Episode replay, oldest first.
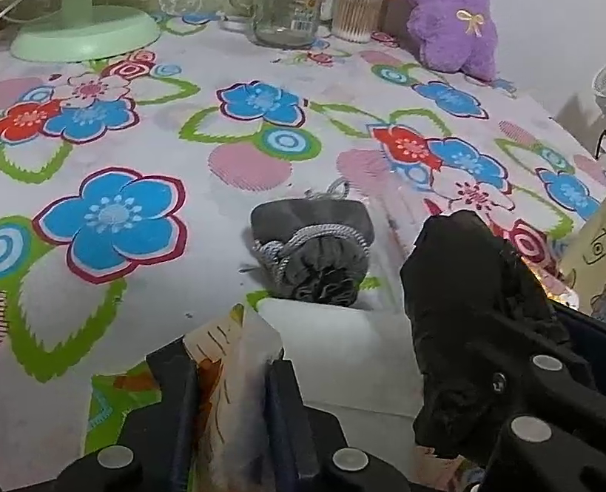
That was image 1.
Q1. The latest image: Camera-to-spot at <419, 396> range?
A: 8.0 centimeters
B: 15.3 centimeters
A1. B

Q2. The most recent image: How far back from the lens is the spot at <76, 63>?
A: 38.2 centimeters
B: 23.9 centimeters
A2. A

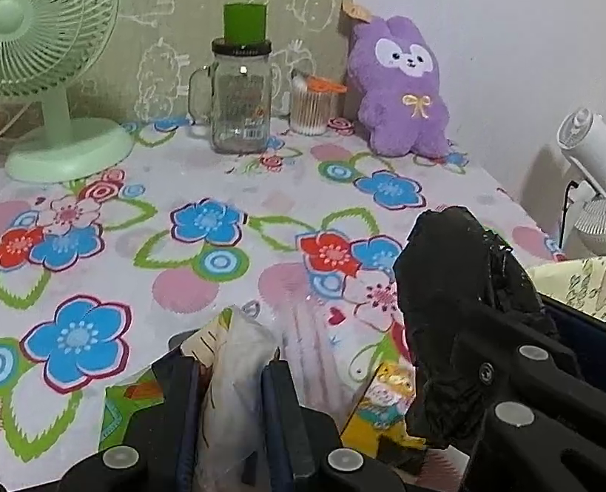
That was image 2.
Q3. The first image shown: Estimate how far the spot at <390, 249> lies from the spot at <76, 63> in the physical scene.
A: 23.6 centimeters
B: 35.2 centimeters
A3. B

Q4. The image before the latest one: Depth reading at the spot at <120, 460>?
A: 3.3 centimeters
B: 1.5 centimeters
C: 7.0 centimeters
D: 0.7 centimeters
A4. C

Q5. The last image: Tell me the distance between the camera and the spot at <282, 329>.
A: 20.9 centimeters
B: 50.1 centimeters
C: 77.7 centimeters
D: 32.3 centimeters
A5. D

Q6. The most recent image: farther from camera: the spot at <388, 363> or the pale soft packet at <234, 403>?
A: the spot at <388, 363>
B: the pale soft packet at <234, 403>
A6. A

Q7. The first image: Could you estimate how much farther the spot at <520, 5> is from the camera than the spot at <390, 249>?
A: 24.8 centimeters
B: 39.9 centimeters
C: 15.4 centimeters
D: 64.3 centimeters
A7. B

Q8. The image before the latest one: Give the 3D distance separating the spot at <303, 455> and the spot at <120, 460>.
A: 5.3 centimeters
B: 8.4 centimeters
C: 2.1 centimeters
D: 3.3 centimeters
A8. D

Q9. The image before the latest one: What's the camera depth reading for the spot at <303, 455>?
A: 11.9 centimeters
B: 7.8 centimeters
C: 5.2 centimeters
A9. B

